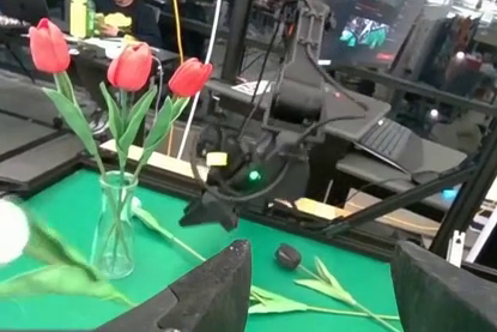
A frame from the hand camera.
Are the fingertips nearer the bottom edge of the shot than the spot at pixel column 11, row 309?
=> no
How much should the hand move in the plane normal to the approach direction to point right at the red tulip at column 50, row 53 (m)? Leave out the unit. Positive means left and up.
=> 0.225, 0.059
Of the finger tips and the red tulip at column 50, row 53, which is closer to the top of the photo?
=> the red tulip at column 50, row 53
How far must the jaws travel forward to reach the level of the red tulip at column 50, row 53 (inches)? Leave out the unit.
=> 11.1
